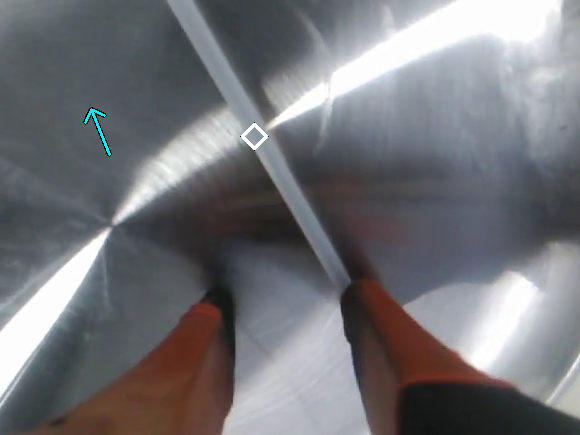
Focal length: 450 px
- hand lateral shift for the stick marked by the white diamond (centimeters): left by 1.0
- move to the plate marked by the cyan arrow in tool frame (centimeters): left by 4.6, up by 5.8, forward by 0.2
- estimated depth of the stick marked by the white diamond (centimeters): 10.4
